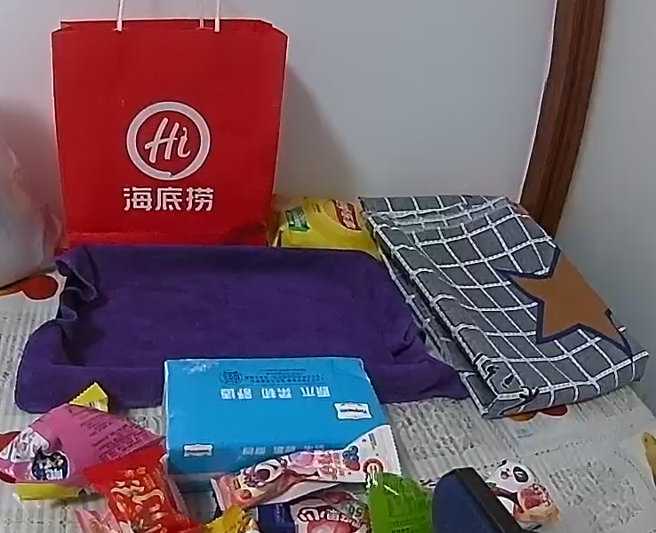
- camera depth of pixel (540, 203): 831 millimeters.
- real distance pixel (257, 258) to pixel (540, 203): 492 millimeters.
- z offset pixel (385, 194) from pixel (313, 524): 444 millimeters.
- closer to viewer pixel (108, 314) vs pixel (386, 88): Pixel (108, 314).
- est. distance pixel (313, 524) to pixel (286, 267): 327 millimeters.
- range to pixel (286, 267): 605 millimeters.
- pixel (257, 258) depth (from camera): 595 millimeters.
- distance between pixel (385, 194) and pixel (108, 314): 425 millimeters.
